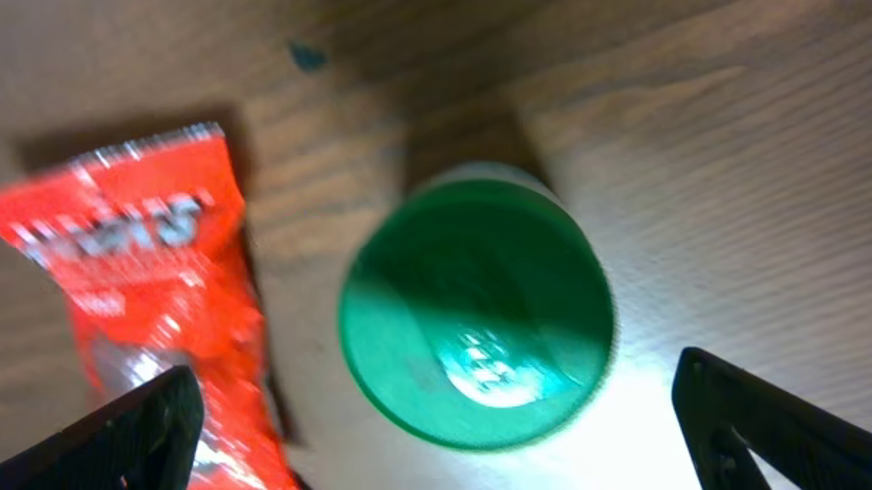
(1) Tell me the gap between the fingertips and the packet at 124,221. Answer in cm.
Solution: 15
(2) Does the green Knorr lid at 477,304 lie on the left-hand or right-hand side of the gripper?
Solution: right
